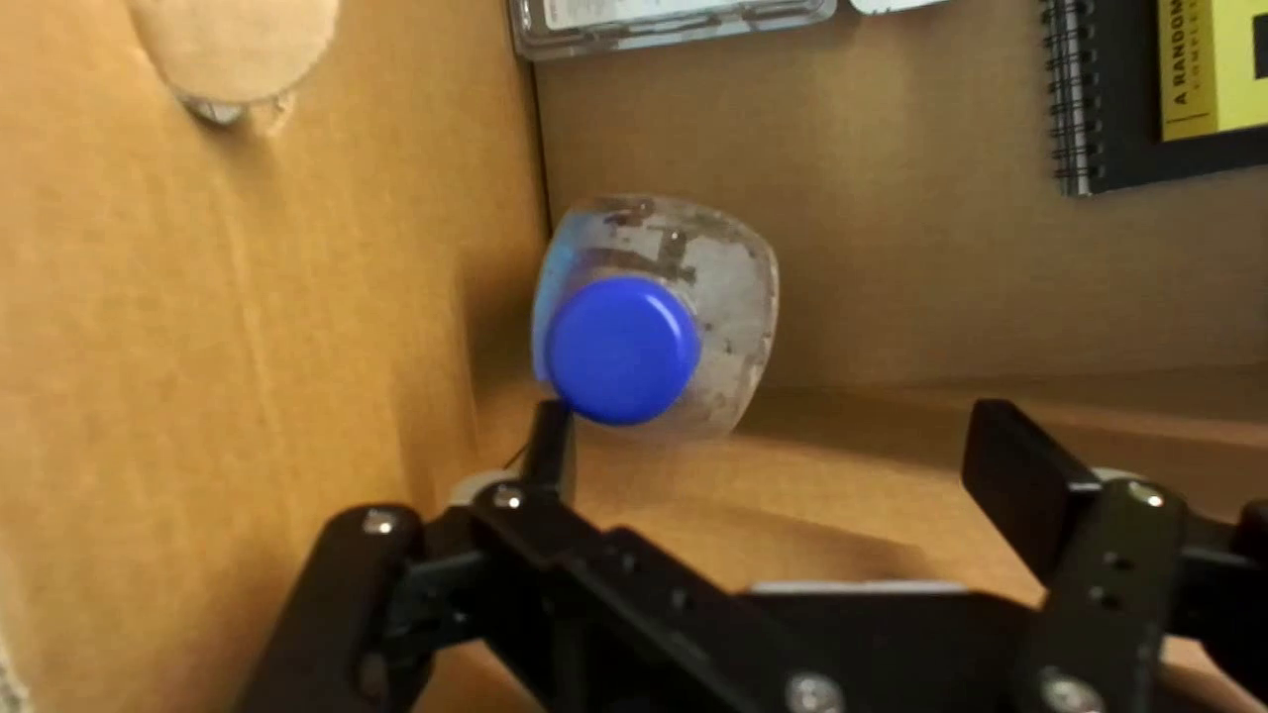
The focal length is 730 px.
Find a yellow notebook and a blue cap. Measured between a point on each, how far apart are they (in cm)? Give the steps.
Yellow notebook: pixel (1213, 31), depth: about 23.7 cm
Blue cap: pixel (622, 340), depth: about 14.3 cm
Offset in the image plane: about 21.6 cm
Depth offset = 23.7 - 14.3 = 9.4 cm
Straight-line distance = sqrt(offset in the image plane^2 + depth offset^2) = sqrt(21.6^2 + 9.4^2) = 23.6 cm
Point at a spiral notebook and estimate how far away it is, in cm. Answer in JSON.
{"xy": [1111, 154], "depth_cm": 27.3}
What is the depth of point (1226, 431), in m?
0.22
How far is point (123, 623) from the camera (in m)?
0.10
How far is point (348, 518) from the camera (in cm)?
10.6
